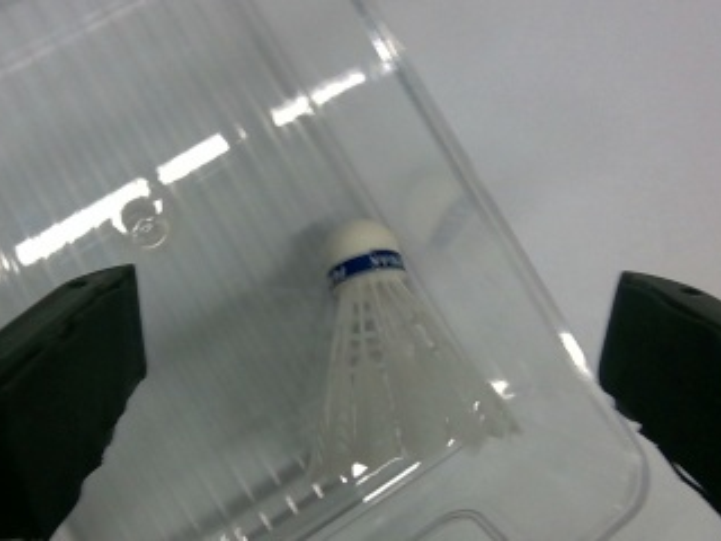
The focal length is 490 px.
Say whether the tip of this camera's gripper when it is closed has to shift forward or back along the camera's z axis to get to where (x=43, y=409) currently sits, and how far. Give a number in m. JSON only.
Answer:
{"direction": "back", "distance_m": 0.052}

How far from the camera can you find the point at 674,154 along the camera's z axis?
0.21 meters

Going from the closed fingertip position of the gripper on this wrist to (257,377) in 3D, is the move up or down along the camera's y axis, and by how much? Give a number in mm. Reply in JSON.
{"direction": "down", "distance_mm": 32}

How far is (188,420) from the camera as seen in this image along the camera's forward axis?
16.8 cm

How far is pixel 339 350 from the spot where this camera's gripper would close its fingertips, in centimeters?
6.8

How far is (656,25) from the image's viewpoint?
213 millimetres

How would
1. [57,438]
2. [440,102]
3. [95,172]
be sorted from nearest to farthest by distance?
[57,438] → [95,172] → [440,102]

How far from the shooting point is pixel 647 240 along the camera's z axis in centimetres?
20.4

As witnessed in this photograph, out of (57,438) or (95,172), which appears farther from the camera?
(95,172)

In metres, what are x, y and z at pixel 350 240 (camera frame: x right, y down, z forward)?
(-0.004, -0.011, 0.170)

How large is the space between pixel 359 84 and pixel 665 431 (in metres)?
0.15

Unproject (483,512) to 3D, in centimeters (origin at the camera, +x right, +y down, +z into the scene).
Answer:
(4.5, 8.9, 18.3)

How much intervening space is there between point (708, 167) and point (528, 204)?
0.267ft

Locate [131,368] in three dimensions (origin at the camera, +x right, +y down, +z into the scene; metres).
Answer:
(-0.041, 0.018, 0.084)

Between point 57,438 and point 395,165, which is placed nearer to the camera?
point 57,438

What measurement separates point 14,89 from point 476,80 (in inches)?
6.85

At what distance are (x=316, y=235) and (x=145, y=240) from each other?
2.44 inches

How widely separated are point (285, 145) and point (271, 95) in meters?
0.02

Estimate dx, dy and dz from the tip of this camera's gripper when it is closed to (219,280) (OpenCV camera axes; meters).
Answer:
(-0.054, -0.003, 0.061)

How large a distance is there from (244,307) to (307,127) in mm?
72

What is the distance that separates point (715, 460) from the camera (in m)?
0.08

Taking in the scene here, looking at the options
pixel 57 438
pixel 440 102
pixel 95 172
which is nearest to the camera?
pixel 57 438

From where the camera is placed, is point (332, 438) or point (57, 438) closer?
point (57, 438)

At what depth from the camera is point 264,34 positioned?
0.602 ft

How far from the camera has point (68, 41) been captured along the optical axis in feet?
0.56

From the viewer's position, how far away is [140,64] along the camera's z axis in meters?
0.17

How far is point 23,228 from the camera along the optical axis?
16.4 cm
